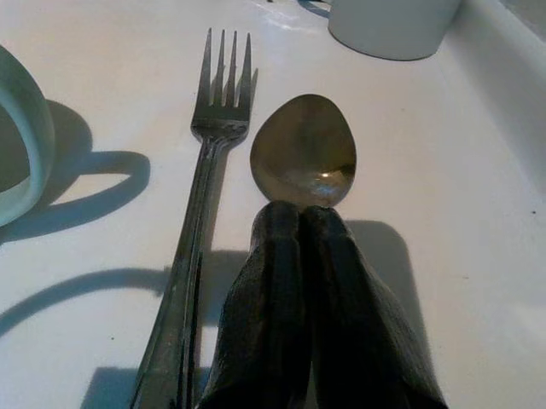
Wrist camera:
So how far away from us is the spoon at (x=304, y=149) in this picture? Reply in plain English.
The distance between the lens and the spoon at (x=304, y=149) is 0.134 m.

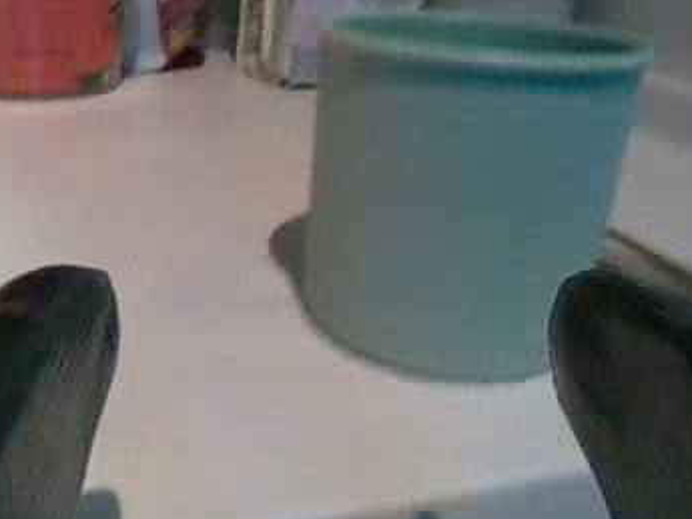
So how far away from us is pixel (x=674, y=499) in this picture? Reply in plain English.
The distance between the lens and pixel (x=674, y=499) is 0.080 m.

